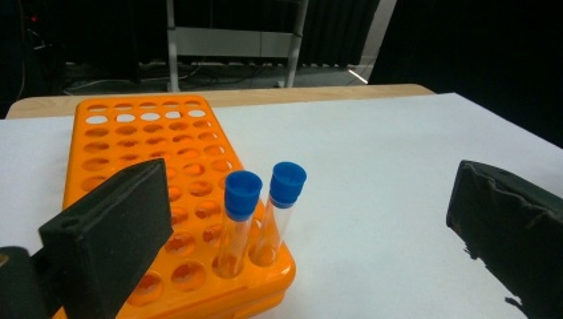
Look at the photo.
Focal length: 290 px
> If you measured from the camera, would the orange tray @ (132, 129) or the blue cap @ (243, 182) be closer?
the blue cap
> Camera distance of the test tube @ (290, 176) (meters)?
0.139 meters
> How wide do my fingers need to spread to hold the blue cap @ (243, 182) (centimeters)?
1.4 centimeters
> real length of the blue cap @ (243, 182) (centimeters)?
2.3 centimeters
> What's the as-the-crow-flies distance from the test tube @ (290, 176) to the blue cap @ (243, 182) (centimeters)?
2.4 centimeters
